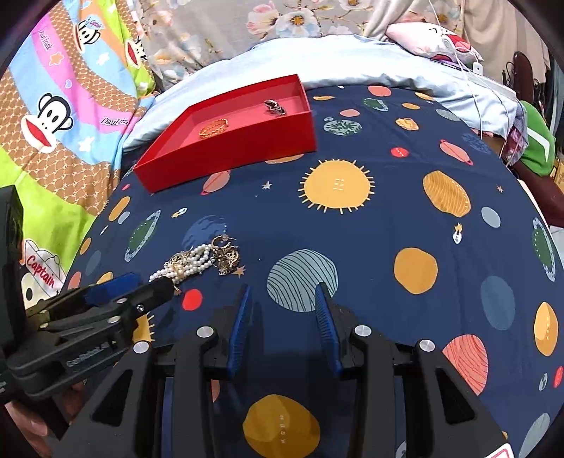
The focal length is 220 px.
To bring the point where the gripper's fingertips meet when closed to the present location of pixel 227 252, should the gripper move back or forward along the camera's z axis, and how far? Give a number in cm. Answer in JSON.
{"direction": "forward", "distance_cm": 4.9}

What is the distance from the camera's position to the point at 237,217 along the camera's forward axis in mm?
201

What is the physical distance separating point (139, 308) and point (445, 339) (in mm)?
195

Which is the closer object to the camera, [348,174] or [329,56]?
[348,174]

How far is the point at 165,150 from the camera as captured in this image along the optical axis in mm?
311

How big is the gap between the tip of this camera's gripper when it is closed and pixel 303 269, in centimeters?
3.1

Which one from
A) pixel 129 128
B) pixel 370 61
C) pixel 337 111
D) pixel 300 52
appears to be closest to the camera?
pixel 337 111

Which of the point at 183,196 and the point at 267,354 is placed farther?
the point at 183,196

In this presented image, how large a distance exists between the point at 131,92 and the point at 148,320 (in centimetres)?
88.5

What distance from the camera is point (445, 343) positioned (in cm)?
9.6

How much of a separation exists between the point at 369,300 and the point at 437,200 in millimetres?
114

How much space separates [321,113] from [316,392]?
346 mm

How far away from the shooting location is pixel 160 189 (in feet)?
0.884

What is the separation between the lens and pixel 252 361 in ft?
0.401

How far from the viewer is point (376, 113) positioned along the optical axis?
0.888ft

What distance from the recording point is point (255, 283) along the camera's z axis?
0.156 meters

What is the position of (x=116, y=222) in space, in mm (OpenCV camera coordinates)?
(-257, -22, 265)

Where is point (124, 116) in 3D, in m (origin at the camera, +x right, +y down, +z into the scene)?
(-0.525, -0.402, 0.496)

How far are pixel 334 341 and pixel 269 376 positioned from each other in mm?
68

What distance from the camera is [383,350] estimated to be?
0.065m

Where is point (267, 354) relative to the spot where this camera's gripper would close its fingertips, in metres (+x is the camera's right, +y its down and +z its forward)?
(-0.011, 0.037, -0.006)

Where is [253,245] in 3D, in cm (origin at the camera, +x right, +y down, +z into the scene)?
(-2.4, 0.7, 17.8)

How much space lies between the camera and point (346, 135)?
242mm

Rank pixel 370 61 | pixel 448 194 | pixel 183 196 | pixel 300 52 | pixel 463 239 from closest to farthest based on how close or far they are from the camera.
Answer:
pixel 463 239
pixel 448 194
pixel 183 196
pixel 370 61
pixel 300 52

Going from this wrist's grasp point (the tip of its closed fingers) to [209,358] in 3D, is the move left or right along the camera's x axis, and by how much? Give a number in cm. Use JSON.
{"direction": "left", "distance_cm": 2.8}

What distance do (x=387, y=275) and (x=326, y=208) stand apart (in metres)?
0.077
